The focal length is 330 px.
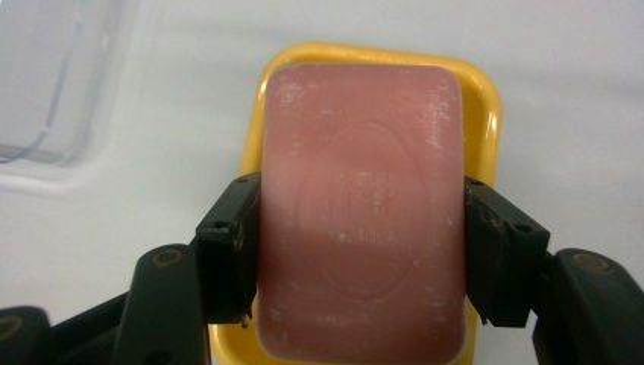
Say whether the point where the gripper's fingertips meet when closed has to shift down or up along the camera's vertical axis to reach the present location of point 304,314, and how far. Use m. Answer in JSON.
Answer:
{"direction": "down", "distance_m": 0.024}

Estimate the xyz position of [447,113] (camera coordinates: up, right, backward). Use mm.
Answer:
(16, 30, -78)

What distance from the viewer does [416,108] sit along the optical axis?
0.253 feet

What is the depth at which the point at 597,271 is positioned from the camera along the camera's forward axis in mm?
62

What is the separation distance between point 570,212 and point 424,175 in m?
0.11

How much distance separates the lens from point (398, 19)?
6.58 inches

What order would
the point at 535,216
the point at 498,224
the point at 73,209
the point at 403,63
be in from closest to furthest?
the point at 498,224
the point at 403,63
the point at 535,216
the point at 73,209

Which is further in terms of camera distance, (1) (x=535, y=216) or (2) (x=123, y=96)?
(2) (x=123, y=96)

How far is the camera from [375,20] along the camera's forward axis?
0.17m

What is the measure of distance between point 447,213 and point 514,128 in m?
0.10

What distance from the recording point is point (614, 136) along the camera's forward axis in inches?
5.91

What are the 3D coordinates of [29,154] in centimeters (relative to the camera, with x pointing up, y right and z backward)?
(1.5, -15.6, -17.5)

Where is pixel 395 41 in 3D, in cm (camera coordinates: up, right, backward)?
(7.1, 3.7, -16.6)

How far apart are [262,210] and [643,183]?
17.0cm

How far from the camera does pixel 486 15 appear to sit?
16.3 centimetres

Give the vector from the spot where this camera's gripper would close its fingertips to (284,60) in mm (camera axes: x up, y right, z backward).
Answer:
(55, -23, -18)

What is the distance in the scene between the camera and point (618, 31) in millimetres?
157

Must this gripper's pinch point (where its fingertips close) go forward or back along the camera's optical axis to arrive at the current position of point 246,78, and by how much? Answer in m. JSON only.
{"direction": "forward", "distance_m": 0.058}

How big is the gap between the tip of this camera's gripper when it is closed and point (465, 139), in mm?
55

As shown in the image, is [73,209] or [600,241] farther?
[73,209]

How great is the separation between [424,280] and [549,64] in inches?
5.61

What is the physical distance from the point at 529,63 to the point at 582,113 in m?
0.03

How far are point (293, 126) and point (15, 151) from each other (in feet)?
0.60

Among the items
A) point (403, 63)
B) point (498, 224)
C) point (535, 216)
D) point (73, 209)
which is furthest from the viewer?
point (73, 209)

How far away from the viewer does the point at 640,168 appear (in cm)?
14.7

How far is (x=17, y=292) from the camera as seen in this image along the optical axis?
0.542ft

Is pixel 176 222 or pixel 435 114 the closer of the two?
pixel 435 114
